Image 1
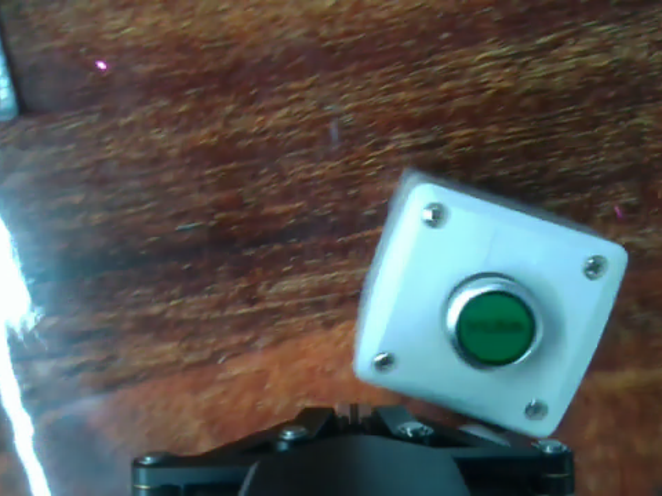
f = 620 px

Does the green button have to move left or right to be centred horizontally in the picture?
left
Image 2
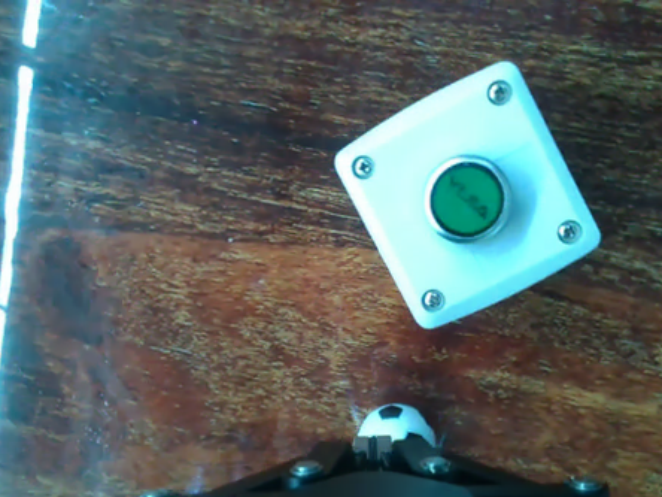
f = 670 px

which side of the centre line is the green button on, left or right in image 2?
right
